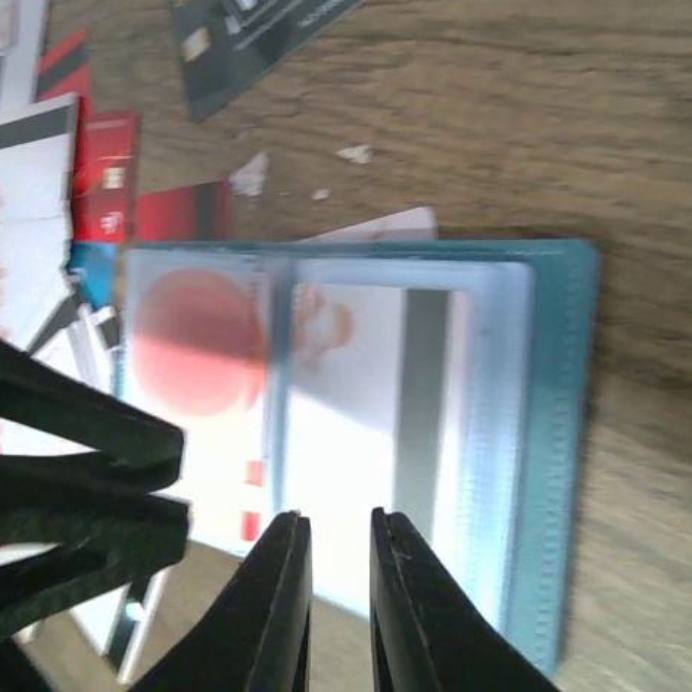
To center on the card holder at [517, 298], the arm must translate right.
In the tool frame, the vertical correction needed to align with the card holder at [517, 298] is 2.5 cm up.
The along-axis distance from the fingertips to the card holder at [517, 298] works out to 4.9 cm.
